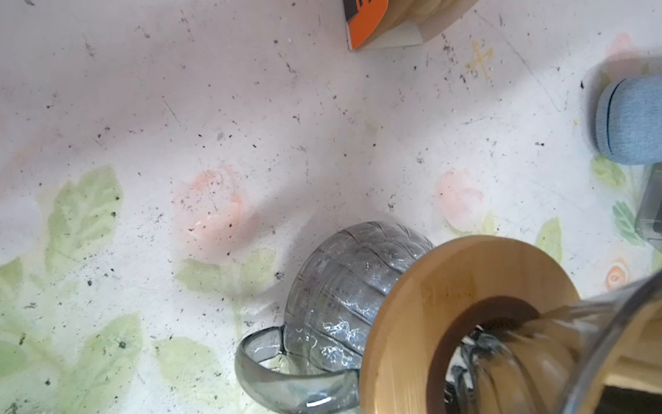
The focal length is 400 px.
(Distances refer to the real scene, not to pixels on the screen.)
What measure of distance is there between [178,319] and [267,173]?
0.09 metres

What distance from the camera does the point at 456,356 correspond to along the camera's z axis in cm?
14.4

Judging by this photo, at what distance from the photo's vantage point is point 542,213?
301 millimetres

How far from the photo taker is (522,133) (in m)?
0.29

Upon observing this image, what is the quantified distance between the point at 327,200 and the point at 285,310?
0.213ft

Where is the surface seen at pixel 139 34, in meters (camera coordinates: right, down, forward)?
(-0.097, -0.081, 0.201)

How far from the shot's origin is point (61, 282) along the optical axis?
0.19 metres

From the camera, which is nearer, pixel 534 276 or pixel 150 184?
pixel 534 276

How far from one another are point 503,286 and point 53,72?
217mm

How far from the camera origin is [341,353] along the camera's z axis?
6.60 inches

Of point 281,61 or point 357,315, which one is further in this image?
point 281,61

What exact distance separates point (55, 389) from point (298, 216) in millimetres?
146

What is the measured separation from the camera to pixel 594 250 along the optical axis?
321 mm

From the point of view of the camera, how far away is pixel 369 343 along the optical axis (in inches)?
5.43

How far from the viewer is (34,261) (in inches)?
7.36

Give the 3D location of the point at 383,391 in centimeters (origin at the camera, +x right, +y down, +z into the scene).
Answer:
(1.7, 5.7, 13.2)

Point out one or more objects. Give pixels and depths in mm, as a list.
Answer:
- wooden collar (408,364): 135 mm

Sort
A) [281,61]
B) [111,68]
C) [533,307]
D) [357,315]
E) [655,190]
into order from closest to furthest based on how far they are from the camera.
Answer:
1. [533,307]
2. [357,315]
3. [111,68]
4. [281,61]
5. [655,190]
